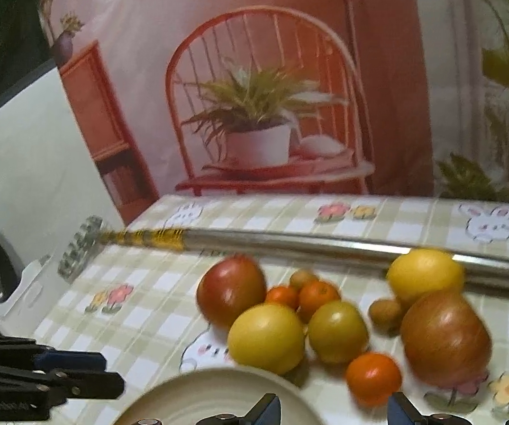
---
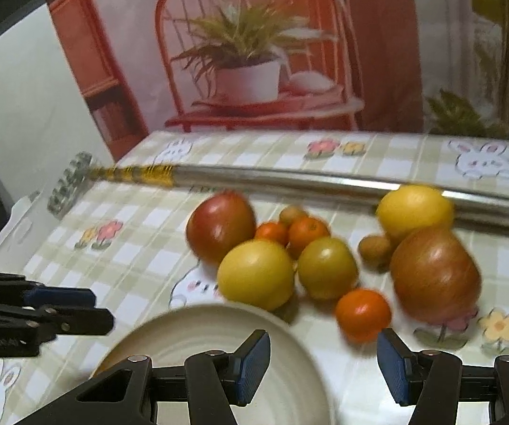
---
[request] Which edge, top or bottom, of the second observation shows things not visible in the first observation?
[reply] bottom
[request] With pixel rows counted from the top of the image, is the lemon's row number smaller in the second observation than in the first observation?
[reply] yes
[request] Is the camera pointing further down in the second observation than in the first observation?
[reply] yes
